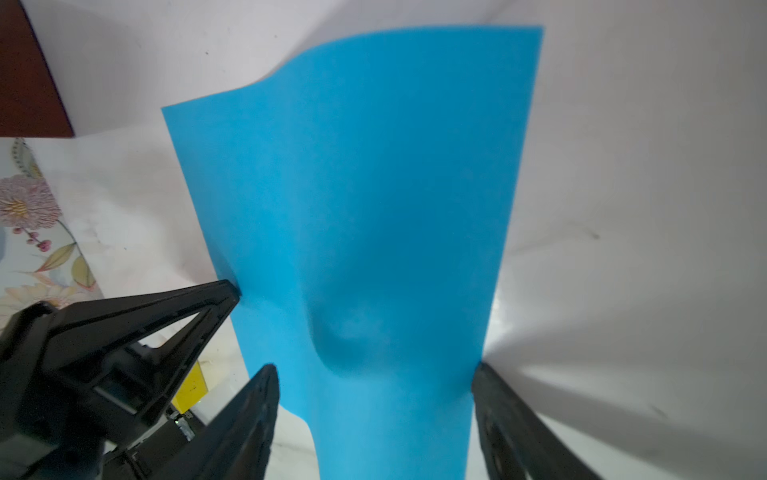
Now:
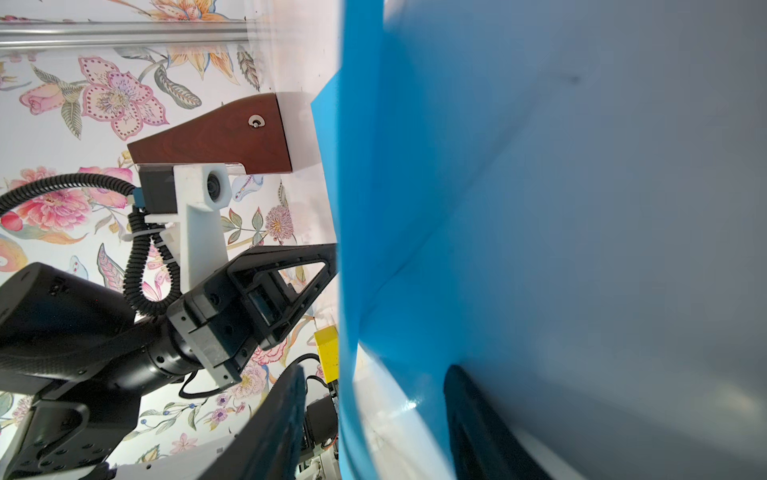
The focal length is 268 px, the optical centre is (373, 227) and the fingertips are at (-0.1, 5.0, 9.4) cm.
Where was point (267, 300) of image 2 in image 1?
[124, 381]
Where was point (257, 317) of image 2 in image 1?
[112, 413]
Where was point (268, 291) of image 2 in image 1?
[124, 368]
